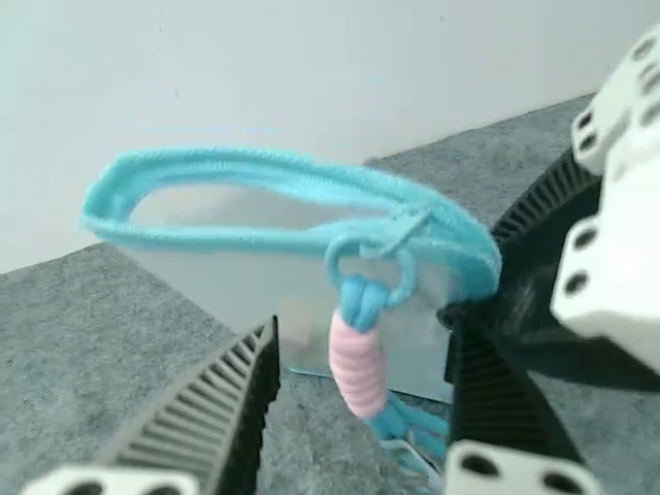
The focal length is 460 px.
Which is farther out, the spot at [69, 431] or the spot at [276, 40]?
spot at [276, 40]
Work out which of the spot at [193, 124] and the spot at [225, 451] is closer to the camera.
spot at [225, 451]
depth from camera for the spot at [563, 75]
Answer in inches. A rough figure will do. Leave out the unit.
22
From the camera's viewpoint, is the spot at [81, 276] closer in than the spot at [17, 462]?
No
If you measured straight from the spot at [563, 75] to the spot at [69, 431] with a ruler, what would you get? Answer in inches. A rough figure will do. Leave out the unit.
24
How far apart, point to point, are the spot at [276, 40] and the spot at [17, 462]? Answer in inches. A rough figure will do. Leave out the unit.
15
